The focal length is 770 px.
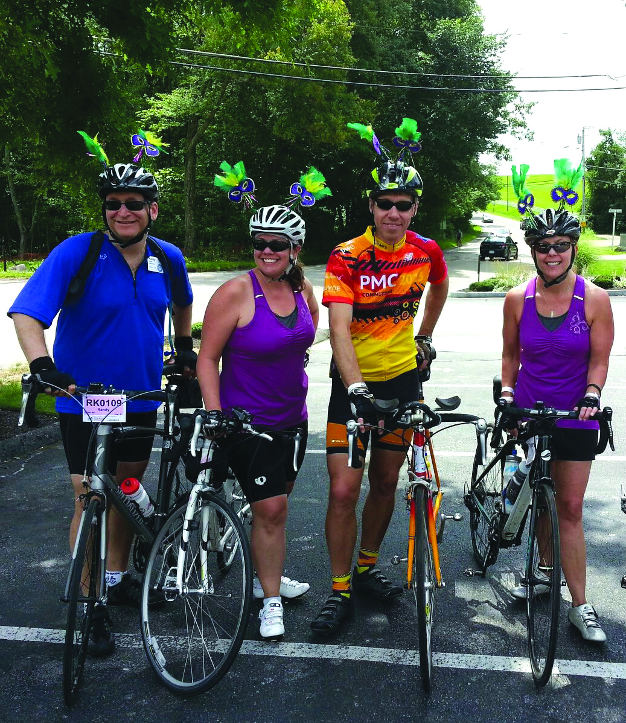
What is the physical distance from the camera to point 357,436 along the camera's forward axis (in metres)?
3.61

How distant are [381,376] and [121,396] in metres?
1.36

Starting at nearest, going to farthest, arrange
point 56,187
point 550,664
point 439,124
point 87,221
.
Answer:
point 550,664 < point 87,221 < point 56,187 < point 439,124

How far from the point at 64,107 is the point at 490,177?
5851 centimetres

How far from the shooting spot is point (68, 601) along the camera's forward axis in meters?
3.17

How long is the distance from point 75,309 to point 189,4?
4747 mm

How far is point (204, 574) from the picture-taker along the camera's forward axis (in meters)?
3.39

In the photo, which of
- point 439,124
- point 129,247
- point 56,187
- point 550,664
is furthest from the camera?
point 439,124

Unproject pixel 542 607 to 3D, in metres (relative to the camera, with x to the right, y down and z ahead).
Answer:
(1.05, 1.13, 3.52)

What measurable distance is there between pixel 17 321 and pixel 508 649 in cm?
275

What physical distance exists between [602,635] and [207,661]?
73.2 inches

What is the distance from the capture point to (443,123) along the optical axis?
39.0 meters

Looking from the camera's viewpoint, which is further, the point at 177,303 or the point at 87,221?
the point at 87,221

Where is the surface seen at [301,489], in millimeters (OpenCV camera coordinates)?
(-93, 1038, 6258)

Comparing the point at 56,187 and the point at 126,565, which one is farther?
the point at 56,187

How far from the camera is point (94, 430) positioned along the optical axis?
346 cm

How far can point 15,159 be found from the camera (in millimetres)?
41344

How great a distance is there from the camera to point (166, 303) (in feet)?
13.1

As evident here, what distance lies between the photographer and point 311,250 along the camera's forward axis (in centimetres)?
4238

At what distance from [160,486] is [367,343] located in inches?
51.9

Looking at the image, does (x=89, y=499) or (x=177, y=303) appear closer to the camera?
(x=89, y=499)

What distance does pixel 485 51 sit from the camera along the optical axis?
3903 cm

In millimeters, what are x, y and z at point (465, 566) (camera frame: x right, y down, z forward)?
(927, 1248, 4672)
